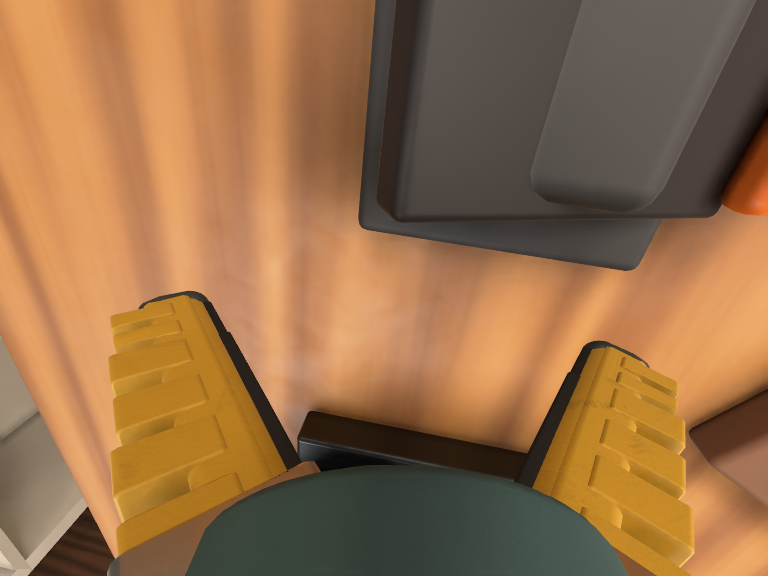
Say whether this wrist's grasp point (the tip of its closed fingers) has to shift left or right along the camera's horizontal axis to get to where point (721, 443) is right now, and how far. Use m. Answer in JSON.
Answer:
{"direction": "right", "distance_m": 0.152}

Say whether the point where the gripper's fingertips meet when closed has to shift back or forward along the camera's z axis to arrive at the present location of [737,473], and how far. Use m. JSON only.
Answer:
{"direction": "forward", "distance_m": 0.045}

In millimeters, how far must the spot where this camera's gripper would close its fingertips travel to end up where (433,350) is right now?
68

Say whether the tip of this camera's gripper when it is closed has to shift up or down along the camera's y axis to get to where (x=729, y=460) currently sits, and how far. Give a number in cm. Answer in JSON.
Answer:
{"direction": "down", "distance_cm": 5.5}

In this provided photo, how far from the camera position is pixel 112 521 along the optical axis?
32.2 centimetres

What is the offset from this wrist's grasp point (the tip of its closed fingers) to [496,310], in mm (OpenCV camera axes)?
(49, -12, 48)

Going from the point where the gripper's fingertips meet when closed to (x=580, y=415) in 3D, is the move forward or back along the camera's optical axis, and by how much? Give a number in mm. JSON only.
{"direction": "back", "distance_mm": 37}

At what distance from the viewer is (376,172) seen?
118 mm

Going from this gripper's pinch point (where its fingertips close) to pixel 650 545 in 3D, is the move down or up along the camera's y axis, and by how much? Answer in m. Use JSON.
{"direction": "down", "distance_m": 0.021}

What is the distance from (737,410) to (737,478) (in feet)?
0.100

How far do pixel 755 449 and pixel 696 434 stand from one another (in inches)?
0.85

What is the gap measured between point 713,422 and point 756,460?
19 mm

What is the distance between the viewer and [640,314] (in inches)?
6.11

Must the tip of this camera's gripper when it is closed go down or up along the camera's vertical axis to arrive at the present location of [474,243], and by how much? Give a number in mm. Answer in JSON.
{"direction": "up", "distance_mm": 38}

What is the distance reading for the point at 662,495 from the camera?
63 millimetres

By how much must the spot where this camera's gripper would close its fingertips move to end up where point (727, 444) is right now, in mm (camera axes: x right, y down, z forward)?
(153, 49, 45)

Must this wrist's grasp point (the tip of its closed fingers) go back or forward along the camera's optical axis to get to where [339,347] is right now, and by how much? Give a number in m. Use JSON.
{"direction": "forward", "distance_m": 0.072}

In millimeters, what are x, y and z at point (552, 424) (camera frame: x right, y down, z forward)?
(37, 30, 79)

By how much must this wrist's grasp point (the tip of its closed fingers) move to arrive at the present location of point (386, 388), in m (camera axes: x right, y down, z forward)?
(-0.002, 0.034, 0.081)

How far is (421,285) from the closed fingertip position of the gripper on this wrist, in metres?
0.055
